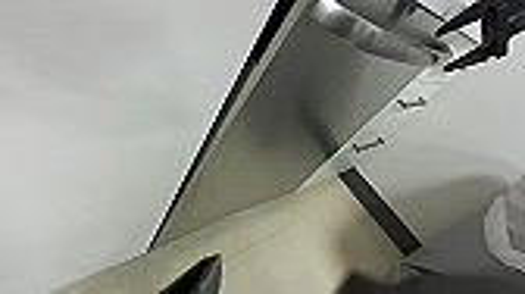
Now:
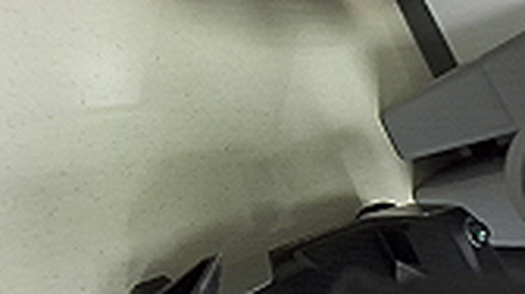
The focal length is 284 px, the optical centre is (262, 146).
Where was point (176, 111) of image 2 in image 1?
out of view
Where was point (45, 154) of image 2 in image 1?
out of view
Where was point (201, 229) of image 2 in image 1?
out of view
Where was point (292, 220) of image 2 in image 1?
out of view
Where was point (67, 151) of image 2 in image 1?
out of view
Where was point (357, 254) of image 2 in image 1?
out of view
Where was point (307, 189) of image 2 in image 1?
out of view
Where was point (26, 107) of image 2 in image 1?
out of view
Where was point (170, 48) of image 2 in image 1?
[123, 262]
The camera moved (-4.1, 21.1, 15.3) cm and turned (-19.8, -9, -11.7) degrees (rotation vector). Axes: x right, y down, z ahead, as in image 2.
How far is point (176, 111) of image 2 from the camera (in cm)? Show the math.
Match in image 1: out of view, so can't triangulate
Estimated depth ≈ 67.9 cm
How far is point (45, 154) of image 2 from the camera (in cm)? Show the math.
Match in image 1: out of view, so can't triangulate
Estimated depth ≈ 52.9 cm
